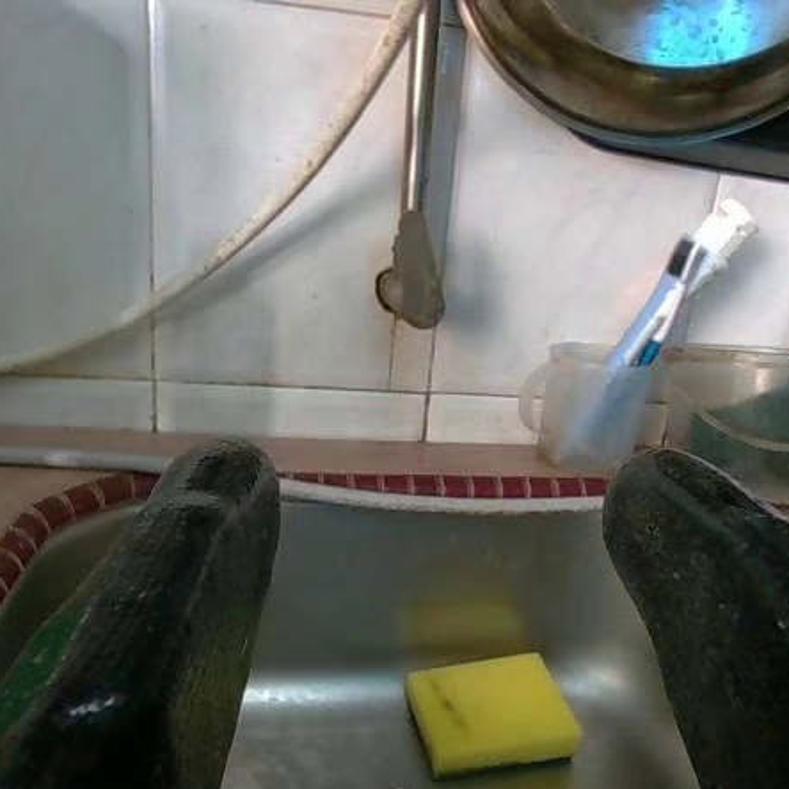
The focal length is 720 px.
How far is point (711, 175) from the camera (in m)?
0.499
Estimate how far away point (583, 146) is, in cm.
47.9
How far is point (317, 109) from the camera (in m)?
0.446
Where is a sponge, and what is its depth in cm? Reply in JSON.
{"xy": [494, 711], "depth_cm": 45.5}
